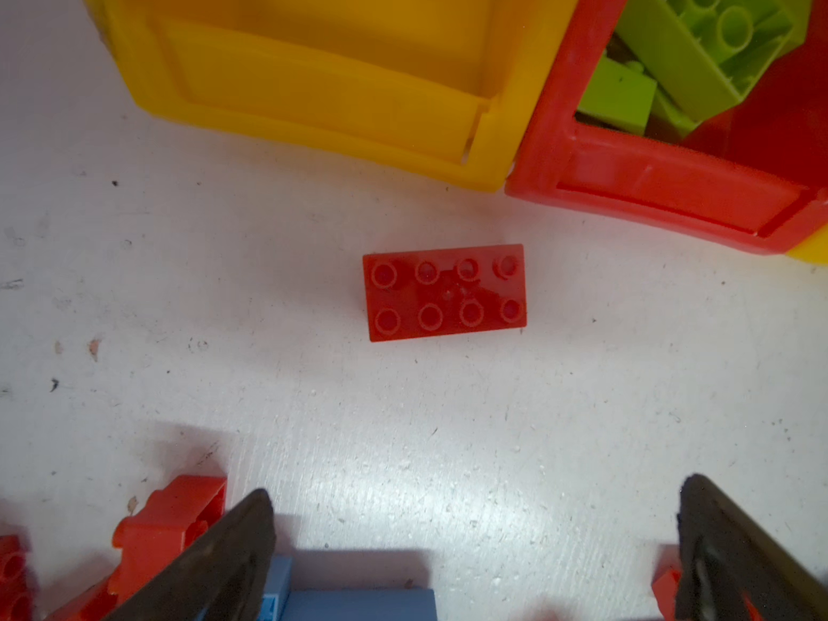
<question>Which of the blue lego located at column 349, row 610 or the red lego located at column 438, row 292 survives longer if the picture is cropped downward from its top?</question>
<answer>the blue lego</answer>
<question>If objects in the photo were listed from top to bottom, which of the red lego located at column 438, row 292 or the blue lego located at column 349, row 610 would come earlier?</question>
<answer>the red lego</answer>
